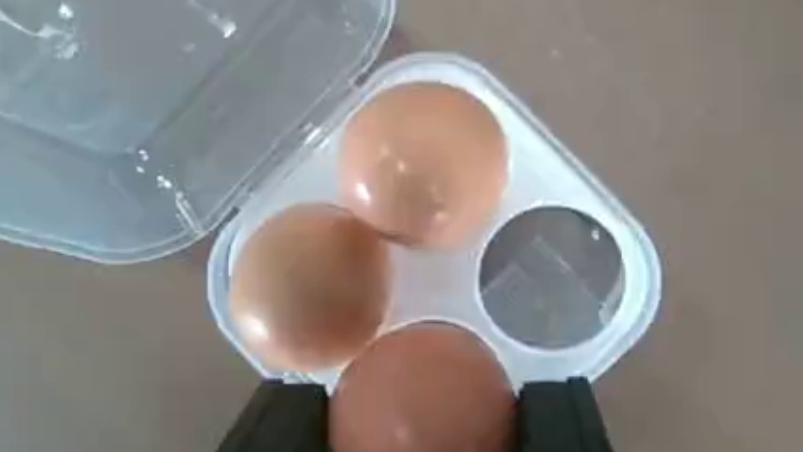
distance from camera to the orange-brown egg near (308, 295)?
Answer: 18.3 cm
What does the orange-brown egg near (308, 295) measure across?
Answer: 4.1 cm
